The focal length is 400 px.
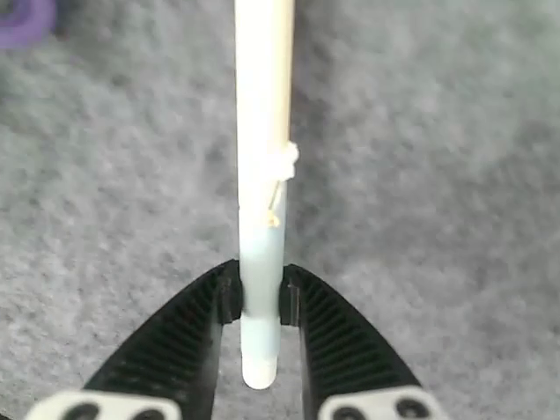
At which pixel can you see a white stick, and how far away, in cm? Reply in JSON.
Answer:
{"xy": [261, 175], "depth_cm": 9.8}

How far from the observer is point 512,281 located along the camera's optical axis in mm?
130

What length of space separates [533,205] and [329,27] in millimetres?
78

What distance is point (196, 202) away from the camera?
5.10 inches

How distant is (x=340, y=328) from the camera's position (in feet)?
0.325

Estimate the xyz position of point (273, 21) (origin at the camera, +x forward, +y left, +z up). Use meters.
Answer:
(0.082, 0.001, 0.039)

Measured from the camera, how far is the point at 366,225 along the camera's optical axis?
12.6 cm

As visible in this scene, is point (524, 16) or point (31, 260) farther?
point (31, 260)

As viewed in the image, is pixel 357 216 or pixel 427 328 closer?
pixel 357 216

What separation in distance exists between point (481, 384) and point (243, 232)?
121mm

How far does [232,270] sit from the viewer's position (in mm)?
119

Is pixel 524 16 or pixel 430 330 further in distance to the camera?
pixel 430 330

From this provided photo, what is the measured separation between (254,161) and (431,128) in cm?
5.0

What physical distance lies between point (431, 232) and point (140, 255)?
101 millimetres

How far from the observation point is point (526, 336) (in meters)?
0.142

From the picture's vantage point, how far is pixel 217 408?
0.189 meters

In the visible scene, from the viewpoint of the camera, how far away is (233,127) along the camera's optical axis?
0.114 meters

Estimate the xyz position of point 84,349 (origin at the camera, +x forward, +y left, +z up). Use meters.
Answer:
(0.177, 0.086, -0.061)
